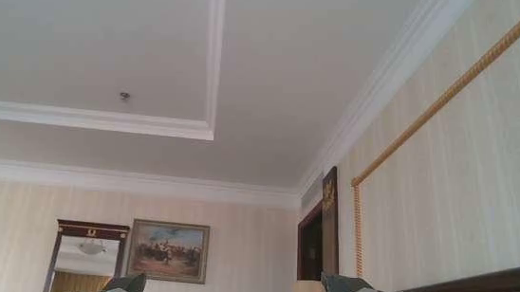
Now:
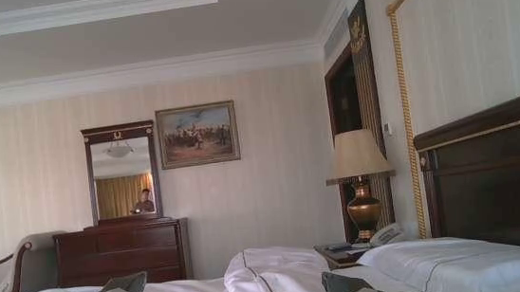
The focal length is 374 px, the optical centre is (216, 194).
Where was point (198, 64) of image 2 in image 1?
[186, 187]
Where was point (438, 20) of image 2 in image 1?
[389, 200]
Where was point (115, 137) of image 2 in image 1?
[88, 234]
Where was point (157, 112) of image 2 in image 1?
[136, 220]
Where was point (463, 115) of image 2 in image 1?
[404, 288]
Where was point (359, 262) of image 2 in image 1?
out of view
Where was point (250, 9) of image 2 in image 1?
[241, 153]
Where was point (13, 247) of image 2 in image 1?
out of view
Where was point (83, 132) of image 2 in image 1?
[59, 221]
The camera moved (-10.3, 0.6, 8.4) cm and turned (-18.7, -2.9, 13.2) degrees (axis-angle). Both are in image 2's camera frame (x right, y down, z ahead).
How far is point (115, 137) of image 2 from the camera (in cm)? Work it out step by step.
Same point in image 1: (88, 234)
Lens distortion: small
Without the rotation = (88, 234) rotated by (18.7, 2.9, -13.2) degrees = (106, 138)
Parallax in x = 106 - 115 = -9 px, too small to triangulate
Depth by eye: about 369.7 cm
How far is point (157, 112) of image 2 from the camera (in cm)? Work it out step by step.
Same point in image 1: (136, 220)
Lens distortion: small
Without the rotation = (136, 220) rotated by (18.7, 2.9, -13.2) degrees = (148, 113)
Parallax in x = 148 - 157 = -9 px, too small to triangulate
Depth by eye: about 371.6 cm
